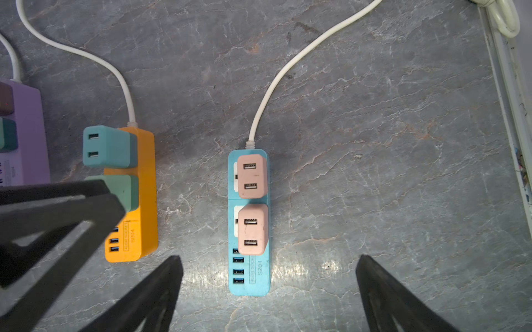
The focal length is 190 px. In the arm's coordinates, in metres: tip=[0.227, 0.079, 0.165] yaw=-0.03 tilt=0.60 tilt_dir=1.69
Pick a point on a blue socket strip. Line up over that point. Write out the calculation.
Blue socket strip: at (250, 274)
Going straight down, the gripper lands at: (277, 215)
Gap right in the image ≈ -0.030 m
Gap up in the image ≈ -0.059 m
Image right, in the arm's axes = (cos(yaw), sin(yaw)) = (cos(-0.03), sin(-0.03)) = (1.000, -0.030)
Image up, in the arm's axes = (-sin(yaw), cos(yaw)) = (0.030, 1.000)
Move = gap right × image right + gap up × image up = -0.030 × (1.000, -0.030) + (-0.059) × (0.030, 1.000) = (-0.032, -0.058) m
New position = tip + move = (0.227, 0.079) + (-0.032, -0.058) = (0.195, 0.021) m
Length of the move = √((-0.032)² + (-0.058)²) = 0.066 m
Lined up already (within 0.02 m)? 0.066 ≥ 0.02, so no
